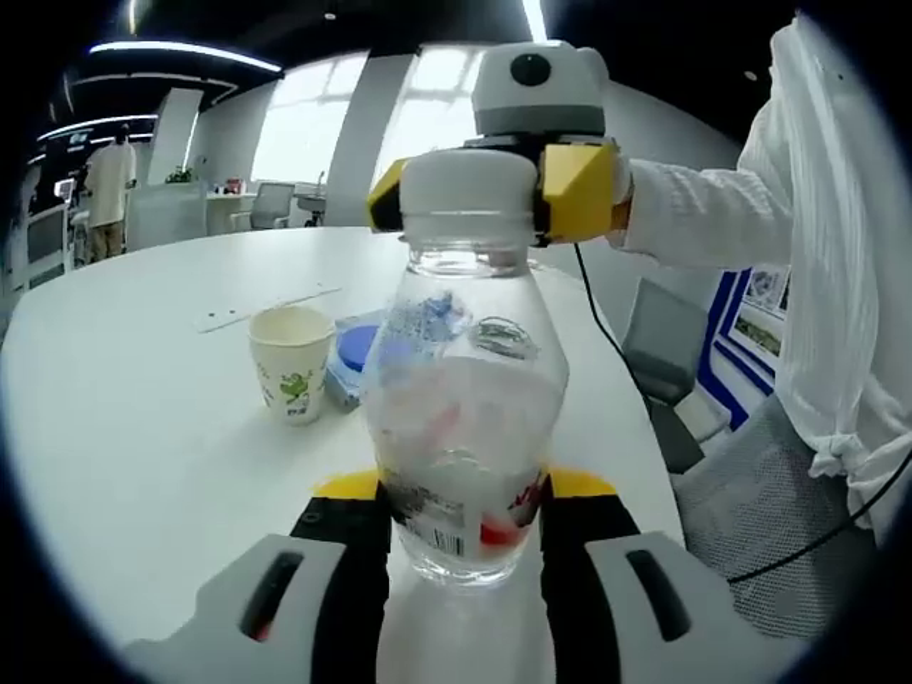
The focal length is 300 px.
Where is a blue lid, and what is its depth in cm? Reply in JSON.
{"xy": [356, 341], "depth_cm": 34.6}
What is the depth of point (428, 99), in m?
2.20
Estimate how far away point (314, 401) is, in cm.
21.6
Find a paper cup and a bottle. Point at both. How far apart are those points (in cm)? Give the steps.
Paper cup: at (289, 335), depth: about 22.1 cm
Bottle: at (466, 364), depth: about 6.3 cm
Difference across the image: about 14.7 cm
Depth difference = 22.1 - 6.3 = 15.8 cm
Straight-line distance = sqrt(difference across the image^2 + depth difference^2) = sqrt(14.7^2 + 15.8^2) = 21.6 cm
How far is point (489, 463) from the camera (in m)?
0.07
